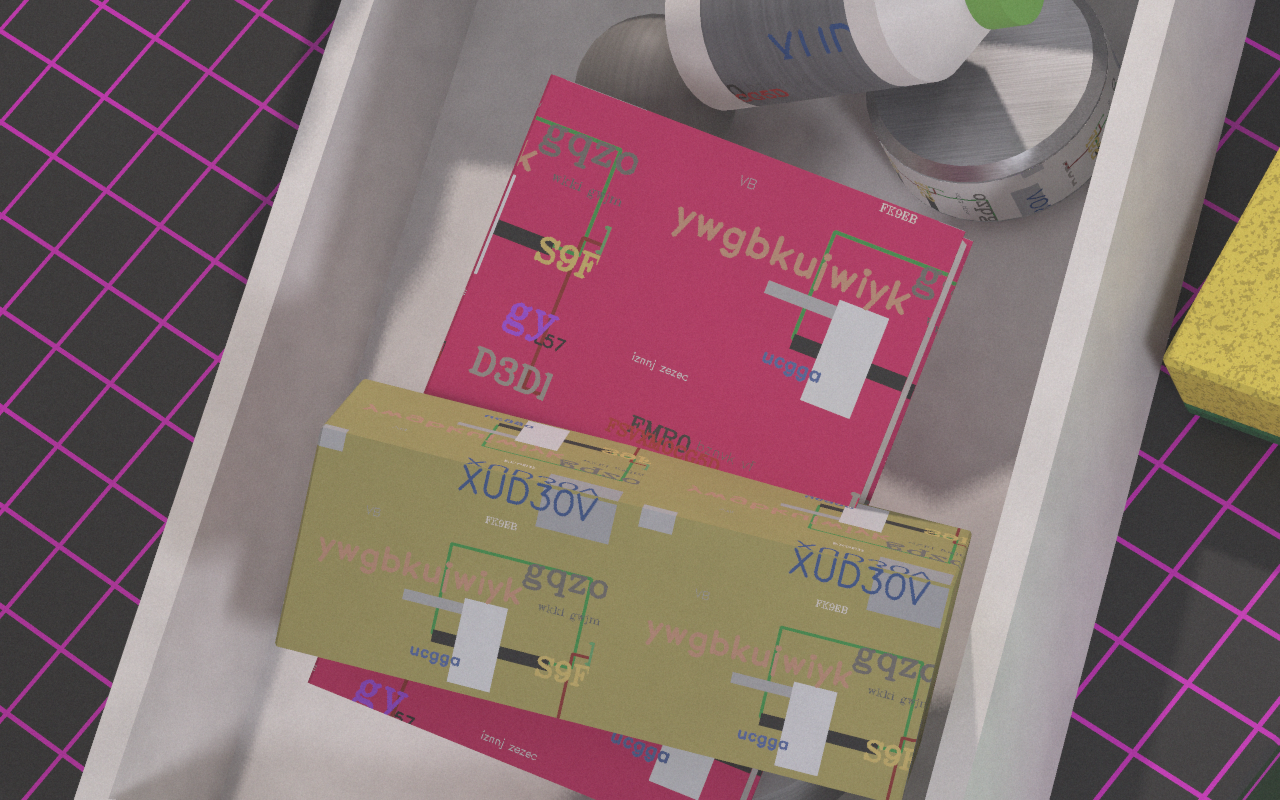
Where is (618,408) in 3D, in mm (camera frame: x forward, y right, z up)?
(1825, -7, -3)

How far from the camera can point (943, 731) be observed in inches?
69.47

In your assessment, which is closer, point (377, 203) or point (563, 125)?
point (563, 125)

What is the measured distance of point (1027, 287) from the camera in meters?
1.919

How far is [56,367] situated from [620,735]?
1.057ft

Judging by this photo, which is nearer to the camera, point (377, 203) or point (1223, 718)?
point (1223, 718)

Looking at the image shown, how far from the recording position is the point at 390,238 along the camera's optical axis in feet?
6.570

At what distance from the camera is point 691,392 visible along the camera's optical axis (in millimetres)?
1822

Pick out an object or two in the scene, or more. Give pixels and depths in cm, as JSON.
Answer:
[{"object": "box", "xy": [622, 589], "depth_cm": 176.1}]

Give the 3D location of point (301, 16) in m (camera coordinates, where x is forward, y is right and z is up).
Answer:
(2.076, -0.124, 0.140)

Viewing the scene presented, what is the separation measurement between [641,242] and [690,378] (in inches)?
1.86

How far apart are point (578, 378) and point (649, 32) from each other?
173mm

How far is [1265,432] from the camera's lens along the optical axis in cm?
186.0

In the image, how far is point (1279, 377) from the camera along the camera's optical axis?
183.3 cm

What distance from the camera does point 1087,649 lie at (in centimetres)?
184.8

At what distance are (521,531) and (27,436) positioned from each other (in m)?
0.320

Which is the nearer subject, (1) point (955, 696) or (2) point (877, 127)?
(1) point (955, 696)

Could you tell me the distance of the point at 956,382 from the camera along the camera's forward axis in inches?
75.18
